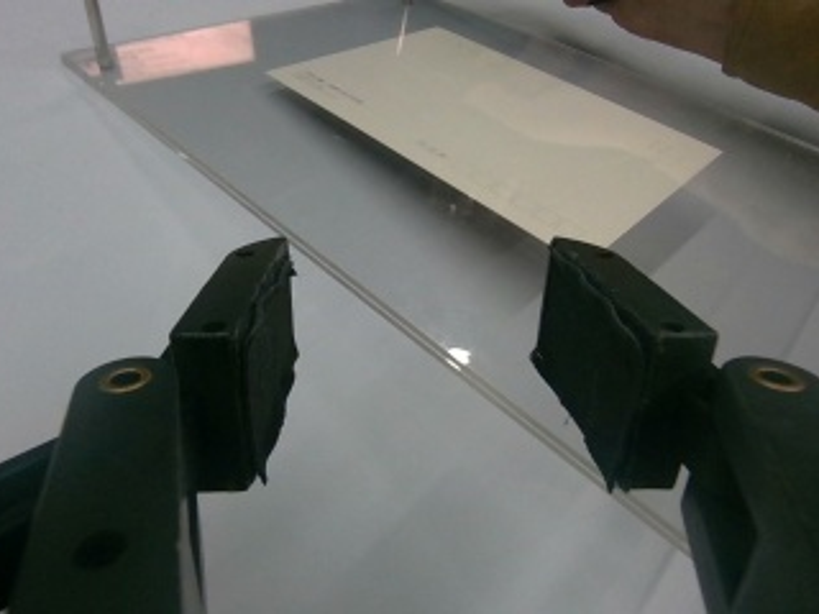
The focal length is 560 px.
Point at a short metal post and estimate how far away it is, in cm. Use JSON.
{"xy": [103, 52], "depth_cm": 26.6}
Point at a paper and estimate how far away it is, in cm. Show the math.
Position in the image: (548, 152)
Edges: (323, 59), (655, 205)
Apparent size = √((655 − 323)² + (205 − 59)²) = 363 px
Actual size ≈ 19.3 cm
Distance from the camera = focal length × actual size / apparent size = 560 × 19.3 / 363 = 29.8 cm
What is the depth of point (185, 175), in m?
0.223
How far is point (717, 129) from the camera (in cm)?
35.1
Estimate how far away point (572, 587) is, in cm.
14.5
